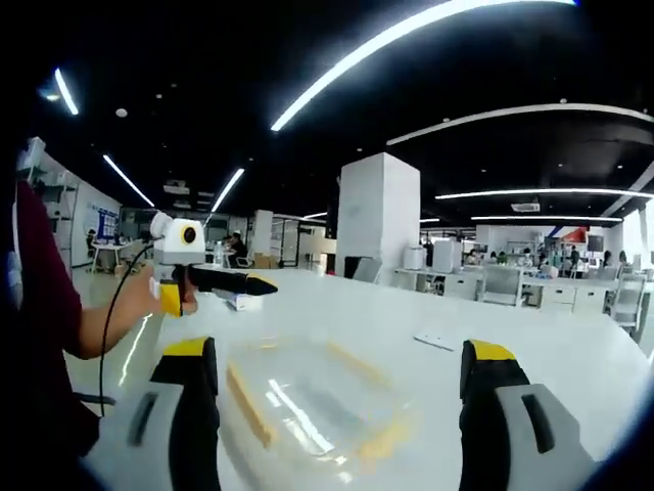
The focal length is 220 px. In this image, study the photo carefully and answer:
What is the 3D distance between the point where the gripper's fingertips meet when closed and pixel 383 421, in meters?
0.19

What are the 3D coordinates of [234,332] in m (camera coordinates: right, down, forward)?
(-0.254, 0.203, 0.446)

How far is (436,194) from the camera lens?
483.7 cm

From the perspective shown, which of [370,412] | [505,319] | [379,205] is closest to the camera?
[370,412]

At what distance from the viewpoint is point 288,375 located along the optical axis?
1.009 ft

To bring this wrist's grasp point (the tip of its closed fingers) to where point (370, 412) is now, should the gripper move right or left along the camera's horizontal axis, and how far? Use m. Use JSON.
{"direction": "right", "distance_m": 0.029}

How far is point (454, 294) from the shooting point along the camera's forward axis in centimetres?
213.1

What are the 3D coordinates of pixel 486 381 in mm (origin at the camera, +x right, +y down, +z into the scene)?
(57, 52, 57)

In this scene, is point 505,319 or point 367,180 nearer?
point 505,319

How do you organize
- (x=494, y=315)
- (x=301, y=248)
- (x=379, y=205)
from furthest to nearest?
(x=301, y=248)
(x=379, y=205)
(x=494, y=315)

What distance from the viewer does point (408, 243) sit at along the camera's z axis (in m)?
3.42

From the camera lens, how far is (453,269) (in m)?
2.31

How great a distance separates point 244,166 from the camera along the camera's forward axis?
402.1cm

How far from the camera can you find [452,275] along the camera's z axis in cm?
220.2

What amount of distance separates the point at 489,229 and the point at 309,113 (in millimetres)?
5854

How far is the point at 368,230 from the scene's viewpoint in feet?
10.77

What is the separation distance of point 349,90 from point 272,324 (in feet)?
8.31

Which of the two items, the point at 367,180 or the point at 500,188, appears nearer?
the point at 367,180

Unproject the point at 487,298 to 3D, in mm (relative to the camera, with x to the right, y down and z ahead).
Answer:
(1503, 507, 1781)

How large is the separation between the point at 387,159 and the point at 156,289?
11.353 feet

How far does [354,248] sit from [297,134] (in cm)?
204.5

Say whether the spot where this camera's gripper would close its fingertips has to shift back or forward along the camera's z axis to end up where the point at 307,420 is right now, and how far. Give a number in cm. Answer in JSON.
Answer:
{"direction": "forward", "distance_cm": 7.5}

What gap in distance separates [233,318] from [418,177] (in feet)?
12.63

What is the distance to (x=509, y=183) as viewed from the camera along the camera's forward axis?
3429 millimetres

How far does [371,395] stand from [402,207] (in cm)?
333.9

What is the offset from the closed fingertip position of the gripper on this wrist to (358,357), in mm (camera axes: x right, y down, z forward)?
(25, 164, 267)

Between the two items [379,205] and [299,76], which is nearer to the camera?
[299,76]
